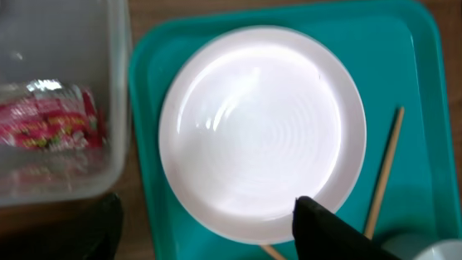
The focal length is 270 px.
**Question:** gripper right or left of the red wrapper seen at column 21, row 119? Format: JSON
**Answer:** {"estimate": "right"}

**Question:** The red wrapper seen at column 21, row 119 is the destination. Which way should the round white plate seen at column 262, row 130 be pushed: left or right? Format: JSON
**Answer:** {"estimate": "left"}

